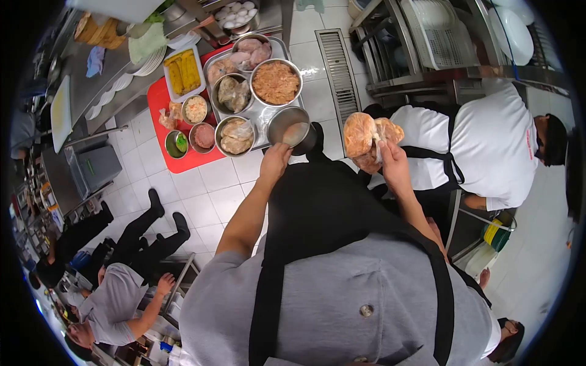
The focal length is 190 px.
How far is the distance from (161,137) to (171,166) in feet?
0.497

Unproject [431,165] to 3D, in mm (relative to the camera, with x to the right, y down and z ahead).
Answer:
(412, -27, 461)

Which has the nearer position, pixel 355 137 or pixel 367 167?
pixel 355 137

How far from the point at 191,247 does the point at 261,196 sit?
1.516 m

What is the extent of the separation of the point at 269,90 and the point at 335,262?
0.550 metres

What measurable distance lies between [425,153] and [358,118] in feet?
0.828

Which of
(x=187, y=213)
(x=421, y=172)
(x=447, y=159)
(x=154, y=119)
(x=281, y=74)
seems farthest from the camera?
(x=187, y=213)

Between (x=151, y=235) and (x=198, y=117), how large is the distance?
66.54 inches

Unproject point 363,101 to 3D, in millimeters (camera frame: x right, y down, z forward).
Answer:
(502, -542, 1252)

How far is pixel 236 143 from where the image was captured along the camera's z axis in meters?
0.669

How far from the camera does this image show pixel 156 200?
4.554 feet

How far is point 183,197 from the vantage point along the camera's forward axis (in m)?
1.418

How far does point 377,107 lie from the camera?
1.168 meters

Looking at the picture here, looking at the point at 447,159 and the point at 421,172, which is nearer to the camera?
the point at 447,159

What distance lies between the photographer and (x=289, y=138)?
0.724m

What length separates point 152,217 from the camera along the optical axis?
55.39 inches

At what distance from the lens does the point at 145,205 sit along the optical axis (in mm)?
1335

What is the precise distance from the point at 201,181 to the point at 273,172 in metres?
1.096

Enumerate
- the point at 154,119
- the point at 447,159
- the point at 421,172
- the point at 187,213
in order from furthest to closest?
the point at 187,213 > the point at 154,119 > the point at 421,172 > the point at 447,159

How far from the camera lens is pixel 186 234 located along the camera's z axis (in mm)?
1464

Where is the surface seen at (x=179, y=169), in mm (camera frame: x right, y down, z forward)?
(-553, -23, 771)

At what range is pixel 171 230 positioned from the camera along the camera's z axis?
1.477 metres

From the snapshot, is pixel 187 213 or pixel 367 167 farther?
pixel 187 213
